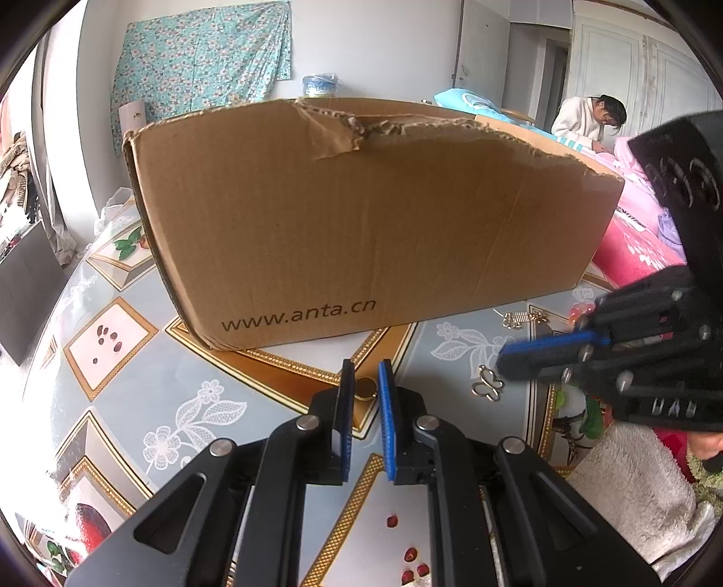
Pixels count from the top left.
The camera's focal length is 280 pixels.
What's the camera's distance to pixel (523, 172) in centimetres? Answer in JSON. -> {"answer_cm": 10.3}
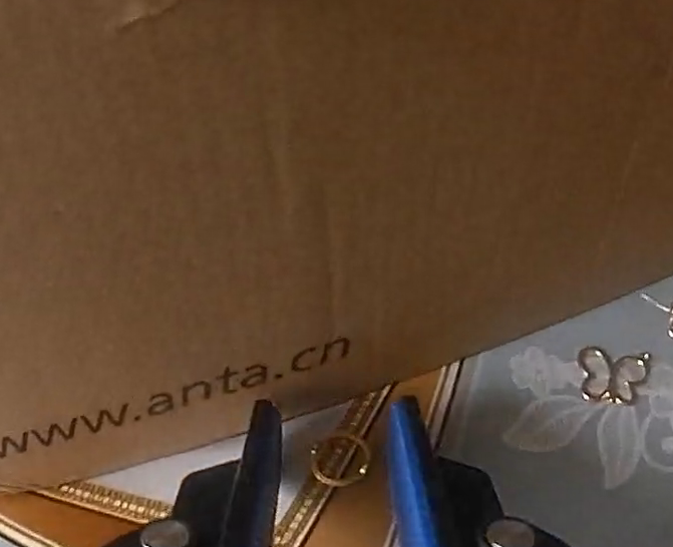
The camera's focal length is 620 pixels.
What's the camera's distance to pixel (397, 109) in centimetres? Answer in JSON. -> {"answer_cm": 8.7}
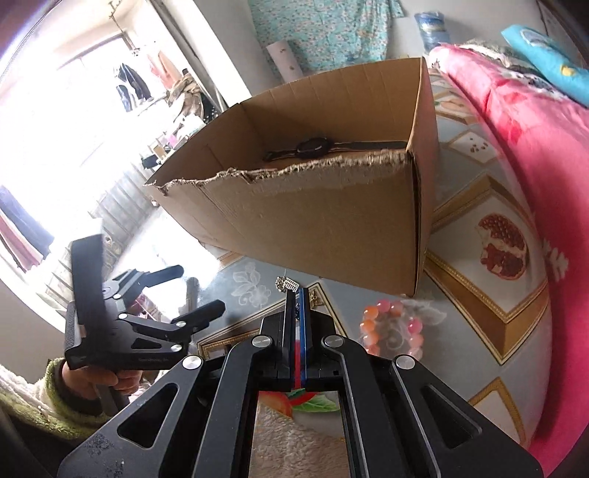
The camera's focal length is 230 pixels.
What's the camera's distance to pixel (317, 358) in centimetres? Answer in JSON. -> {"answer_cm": 7.6}
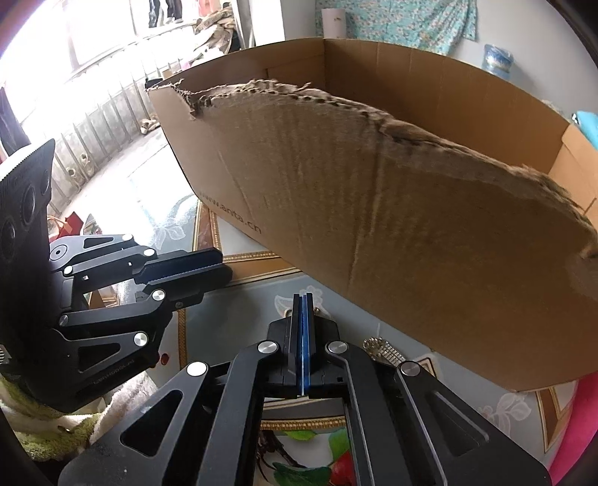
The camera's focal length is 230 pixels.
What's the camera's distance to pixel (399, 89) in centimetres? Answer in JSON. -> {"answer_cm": 19.9}
